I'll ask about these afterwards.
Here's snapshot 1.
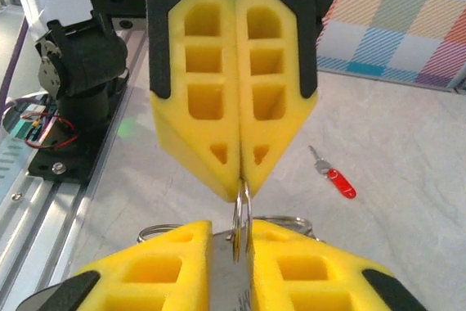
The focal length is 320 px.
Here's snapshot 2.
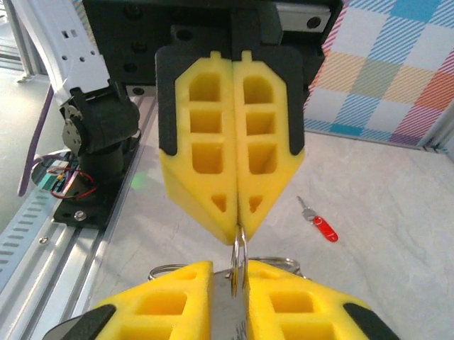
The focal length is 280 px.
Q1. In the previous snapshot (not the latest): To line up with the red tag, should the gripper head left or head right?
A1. right

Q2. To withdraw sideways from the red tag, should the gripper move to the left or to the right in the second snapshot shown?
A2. left

